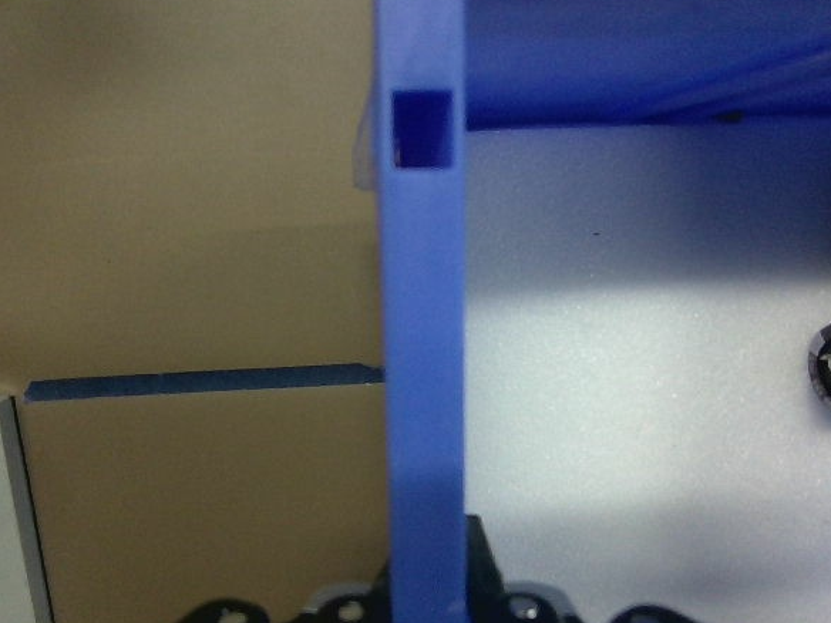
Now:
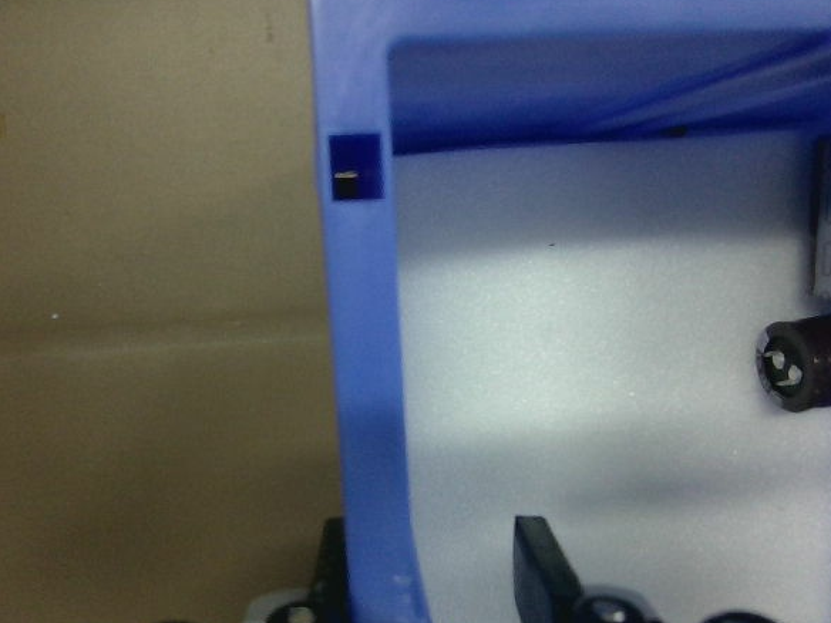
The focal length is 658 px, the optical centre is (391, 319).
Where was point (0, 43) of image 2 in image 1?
out of view
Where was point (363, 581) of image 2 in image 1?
moved
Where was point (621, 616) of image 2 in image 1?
on the gripper
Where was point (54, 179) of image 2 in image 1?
out of view
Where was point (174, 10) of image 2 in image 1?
out of view
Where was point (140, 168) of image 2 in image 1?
out of view
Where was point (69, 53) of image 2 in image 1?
out of view
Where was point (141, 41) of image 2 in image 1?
out of view
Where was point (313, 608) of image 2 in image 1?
on the gripper
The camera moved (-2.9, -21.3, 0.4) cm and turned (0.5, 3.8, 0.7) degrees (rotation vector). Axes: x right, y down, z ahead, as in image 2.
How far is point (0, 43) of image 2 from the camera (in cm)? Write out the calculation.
Same point in image 1: out of view, so can't triangulate
Estimated depth ≈ 22.1 cm
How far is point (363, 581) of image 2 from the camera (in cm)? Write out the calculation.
Same point in image 1: it moved, so can't triangulate
Estimated depth ≈ 11.4 cm
